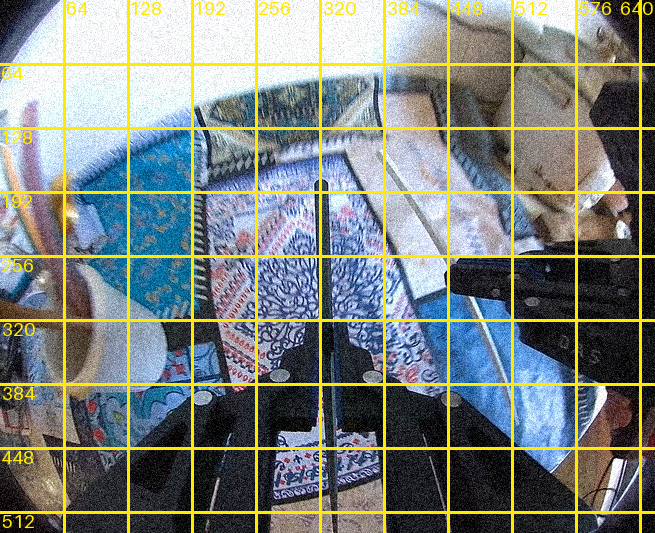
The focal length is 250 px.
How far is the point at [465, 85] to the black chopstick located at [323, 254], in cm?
41.6 cm
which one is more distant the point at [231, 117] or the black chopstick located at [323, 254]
the point at [231, 117]
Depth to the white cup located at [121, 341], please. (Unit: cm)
12.0 cm
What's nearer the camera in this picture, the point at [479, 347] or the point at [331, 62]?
the point at [479, 347]
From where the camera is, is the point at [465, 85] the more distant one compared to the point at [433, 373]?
yes
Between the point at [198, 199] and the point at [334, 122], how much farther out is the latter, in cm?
6.3 cm
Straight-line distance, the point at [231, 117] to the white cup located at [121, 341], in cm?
28.2 cm
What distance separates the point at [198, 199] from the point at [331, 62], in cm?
24.0 cm
